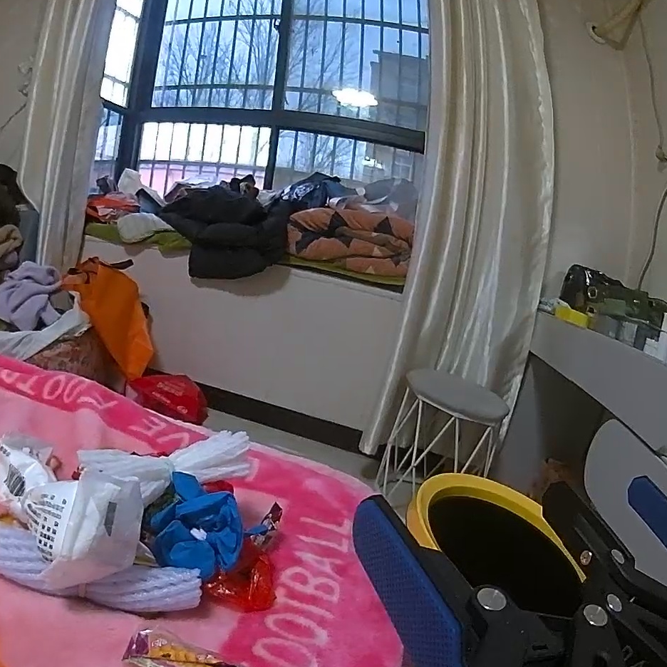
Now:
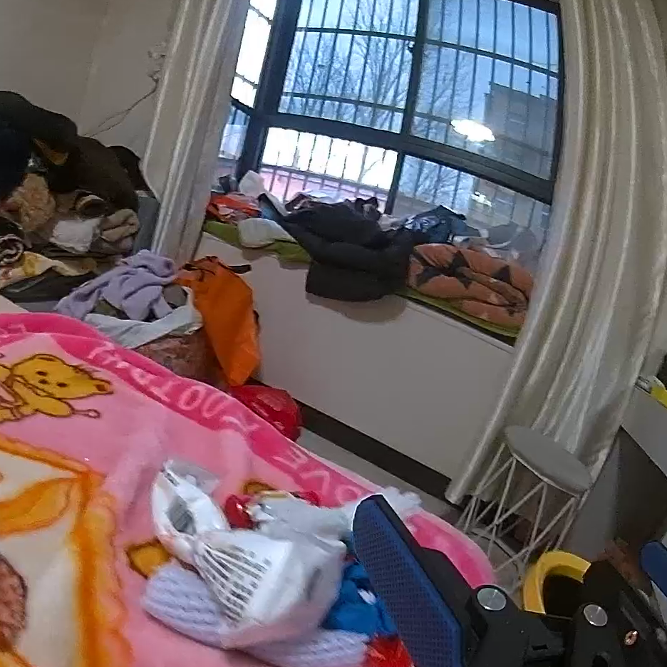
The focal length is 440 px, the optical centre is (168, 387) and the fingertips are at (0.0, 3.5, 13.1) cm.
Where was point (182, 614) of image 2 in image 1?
[15, 565]
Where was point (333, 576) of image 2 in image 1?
[135, 511]
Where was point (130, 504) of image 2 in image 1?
out of view
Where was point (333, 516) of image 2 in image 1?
[159, 463]
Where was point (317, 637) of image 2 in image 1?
[145, 575]
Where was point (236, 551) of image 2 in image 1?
[44, 498]
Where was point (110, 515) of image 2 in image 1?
out of view
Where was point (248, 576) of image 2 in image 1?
[51, 517]
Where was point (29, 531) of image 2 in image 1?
out of view
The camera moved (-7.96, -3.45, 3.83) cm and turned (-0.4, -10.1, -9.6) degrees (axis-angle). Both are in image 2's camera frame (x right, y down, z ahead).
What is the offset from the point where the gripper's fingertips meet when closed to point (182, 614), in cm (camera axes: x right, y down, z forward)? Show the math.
Match in image 1: (15, 565)
Lens distortion: too large to triangulate
Depth by eye ≈ 24.0 cm
Right of the camera ≈ 0.8 cm
Down from the camera ≈ 13.7 cm
Offset = (right, down, depth) - fingertips = (0.8, 13.7, 24.0) - (0.0, 3.5, 13.1) = (0.8, 10.2, 10.9) cm
Between the fingers? no
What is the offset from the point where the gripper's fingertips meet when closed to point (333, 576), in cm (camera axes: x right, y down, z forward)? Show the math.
Match in image 1: (135, 511)
Lens distortion: too large to triangulate
Depth by eye ≈ 21.6 cm
Right of the camera ≈ 9.2 cm
Down from the camera ≈ 10.5 cm
Offset = (right, down, depth) - fingertips = (9.2, 10.5, 21.6) - (0.0, 3.5, 13.1) = (9.2, 7.0, 8.5) cm
Between the fingers? no
